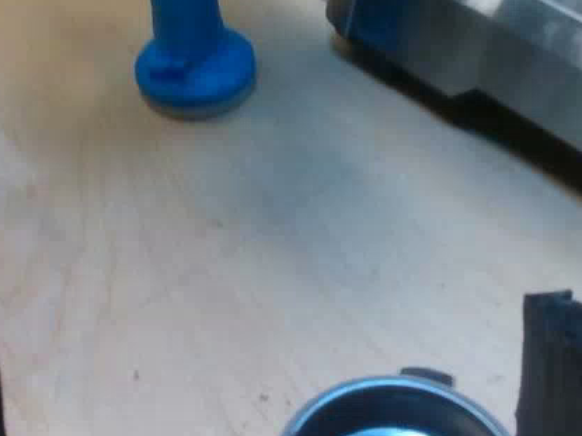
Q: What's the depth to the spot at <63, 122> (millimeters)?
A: approximately 348 mm
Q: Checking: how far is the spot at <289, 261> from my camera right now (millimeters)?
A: approximately 292 mm
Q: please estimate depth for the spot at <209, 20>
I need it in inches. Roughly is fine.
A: approximately 13 in
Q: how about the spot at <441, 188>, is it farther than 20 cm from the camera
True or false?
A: true
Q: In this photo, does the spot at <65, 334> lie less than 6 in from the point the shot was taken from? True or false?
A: false
